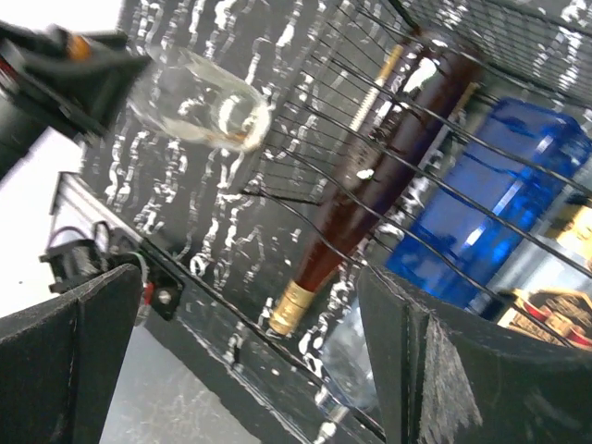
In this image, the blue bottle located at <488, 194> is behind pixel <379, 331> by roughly 181 mm.
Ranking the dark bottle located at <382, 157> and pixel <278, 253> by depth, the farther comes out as pixel <278, 253>.
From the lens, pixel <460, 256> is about 313 mm away.
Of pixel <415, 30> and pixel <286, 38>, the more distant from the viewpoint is pixel <286, 38>.
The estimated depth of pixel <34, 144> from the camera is 310 mm.
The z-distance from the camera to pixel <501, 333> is 84 mm.
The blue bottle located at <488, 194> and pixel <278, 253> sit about 256 mm from each other.
